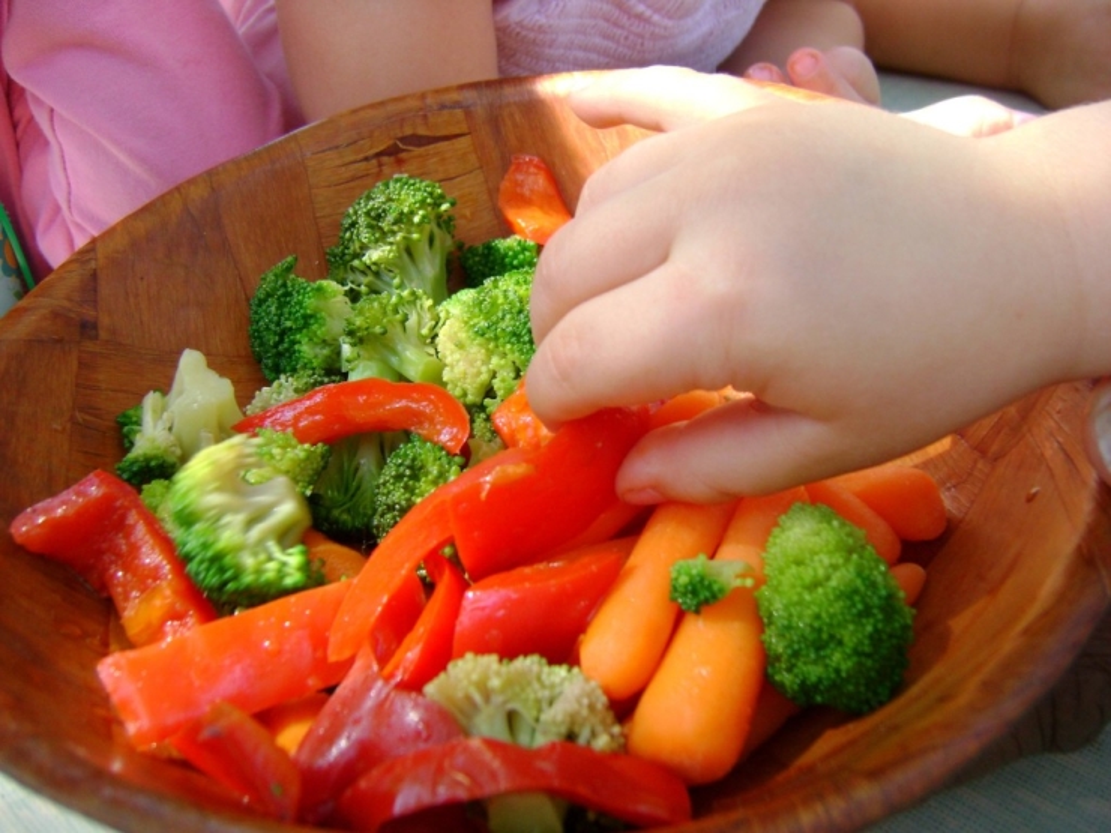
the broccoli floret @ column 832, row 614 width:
2.4 cm
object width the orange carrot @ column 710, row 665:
1.7 cm
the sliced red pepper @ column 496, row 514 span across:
2.0 cm
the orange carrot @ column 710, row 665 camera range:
22.9 cm
